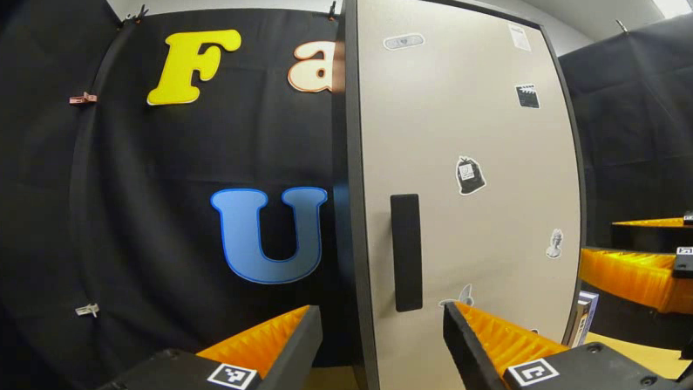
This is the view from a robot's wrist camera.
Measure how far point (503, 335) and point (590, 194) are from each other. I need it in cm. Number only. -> 129.7
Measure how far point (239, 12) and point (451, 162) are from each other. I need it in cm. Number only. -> 97.8
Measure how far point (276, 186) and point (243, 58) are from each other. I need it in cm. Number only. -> 47.8
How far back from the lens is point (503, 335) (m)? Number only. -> 0.097
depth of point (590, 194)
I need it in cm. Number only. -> 89.9
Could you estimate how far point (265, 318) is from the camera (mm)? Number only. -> 704
